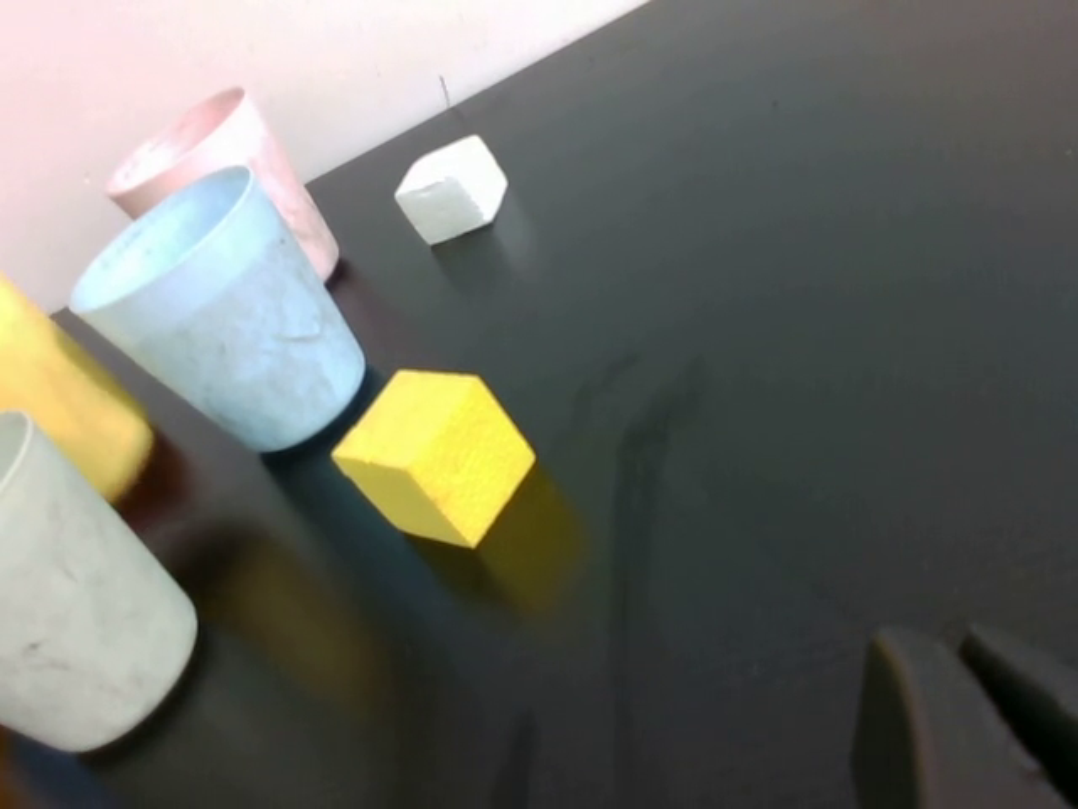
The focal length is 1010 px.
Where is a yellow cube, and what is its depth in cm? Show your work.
Location: (435, 454)
Edge pixels: (375, 402), (504, 506)
Size in pixels = √((504 − 375)² + (506 − 402)²) = 166 px
Actual size ≈ 4.5 cm
Depth = focal length × actual size ÷ size in pixels = 1010 × 4.5 ÷ 166 = 27.4 cm
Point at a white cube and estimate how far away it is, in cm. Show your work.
Location: (450, 194)
Edge pixels: (406, 215), (499, 168)
Size in pixels = √((499 − 406)² + (215 − 168)²) = 104 px
Actual size ≈ 4.2 cm
Depth = focal length × actual size ÷ size in pixels = 1010 × 4.2 ÷ 104 = 40.8 cm
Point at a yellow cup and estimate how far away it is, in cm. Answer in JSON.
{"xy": [110, 454], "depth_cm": 35.9}
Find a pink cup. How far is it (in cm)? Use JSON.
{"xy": [223, 133], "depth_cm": 41.3}
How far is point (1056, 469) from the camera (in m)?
0.198
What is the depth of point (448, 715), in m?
0.230
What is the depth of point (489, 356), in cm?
32.5
